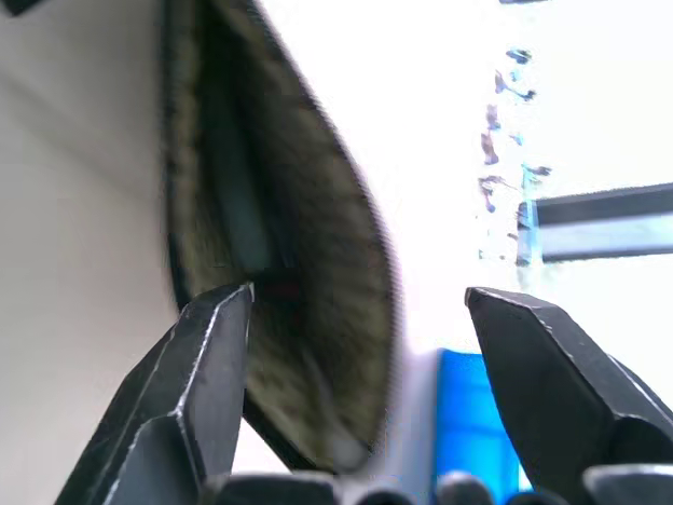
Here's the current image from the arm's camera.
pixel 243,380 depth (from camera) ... 9 cm
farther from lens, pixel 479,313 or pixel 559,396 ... Pixel 479,313
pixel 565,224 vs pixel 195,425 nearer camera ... Pixel 195,425
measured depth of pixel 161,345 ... 7 cm
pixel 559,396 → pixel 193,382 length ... 6 cm
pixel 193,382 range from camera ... 6 cm
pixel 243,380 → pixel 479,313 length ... 5 cm
